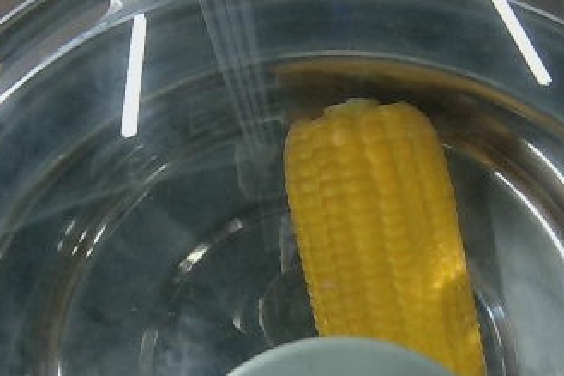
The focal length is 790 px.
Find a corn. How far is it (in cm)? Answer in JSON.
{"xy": [367, 174], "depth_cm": 22.3}
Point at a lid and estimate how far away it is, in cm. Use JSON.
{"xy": [66, 251], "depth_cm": 25.7}
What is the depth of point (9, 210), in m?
0.229
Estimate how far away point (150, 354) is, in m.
0.288
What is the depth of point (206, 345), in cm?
29.1
